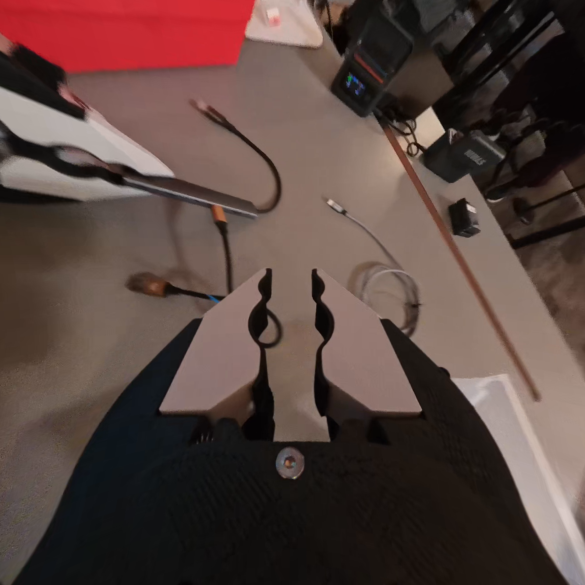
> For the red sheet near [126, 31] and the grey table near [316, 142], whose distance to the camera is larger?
the grey table
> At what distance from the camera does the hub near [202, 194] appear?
approximately 22.6 centimeters
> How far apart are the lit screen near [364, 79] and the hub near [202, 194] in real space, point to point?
approximately 31.9 centimeters
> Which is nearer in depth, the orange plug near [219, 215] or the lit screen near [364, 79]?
the orange plug
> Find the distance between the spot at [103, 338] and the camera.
approximately 20.5 centimeters
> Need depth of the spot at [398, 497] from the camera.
approximately 4.5 centimeters
